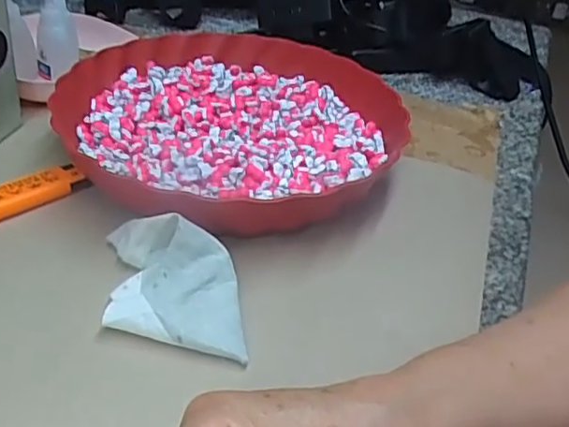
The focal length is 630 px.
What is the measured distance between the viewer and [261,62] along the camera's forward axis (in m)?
0.55

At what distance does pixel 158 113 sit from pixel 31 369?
241 millimetres

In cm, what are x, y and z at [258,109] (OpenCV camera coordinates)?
(-2.1, -8.4, 50.9)

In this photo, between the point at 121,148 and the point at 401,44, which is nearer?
the point at 121,148

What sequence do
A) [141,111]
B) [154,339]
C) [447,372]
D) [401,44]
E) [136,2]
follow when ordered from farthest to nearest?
[136,2]
[401,44]
[141,111]
[154,339]
[447,372]

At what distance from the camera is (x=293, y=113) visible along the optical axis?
0.51 metres

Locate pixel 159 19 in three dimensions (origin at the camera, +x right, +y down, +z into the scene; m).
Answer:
(-0.146, -0.226, 0.729)

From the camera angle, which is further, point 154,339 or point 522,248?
point 522,248

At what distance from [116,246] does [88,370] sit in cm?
8.4

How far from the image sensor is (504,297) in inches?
15.76

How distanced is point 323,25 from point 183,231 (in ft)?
1.30

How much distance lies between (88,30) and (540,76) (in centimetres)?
47.6

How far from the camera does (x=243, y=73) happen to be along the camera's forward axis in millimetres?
534

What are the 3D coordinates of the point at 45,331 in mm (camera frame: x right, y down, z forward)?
(-126, 62, 327)

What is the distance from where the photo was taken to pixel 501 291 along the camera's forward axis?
15.92 inches

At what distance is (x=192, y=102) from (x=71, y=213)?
0.491 ft

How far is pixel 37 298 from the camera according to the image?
34.0 cm

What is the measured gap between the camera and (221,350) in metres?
0.32

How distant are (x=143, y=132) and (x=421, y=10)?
37.8 centimetres

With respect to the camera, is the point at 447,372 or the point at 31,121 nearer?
the point at 447,372

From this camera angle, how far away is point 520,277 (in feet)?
1.37

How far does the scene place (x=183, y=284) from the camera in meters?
0.34

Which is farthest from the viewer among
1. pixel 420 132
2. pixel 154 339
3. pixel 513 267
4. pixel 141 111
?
pixel 420 132
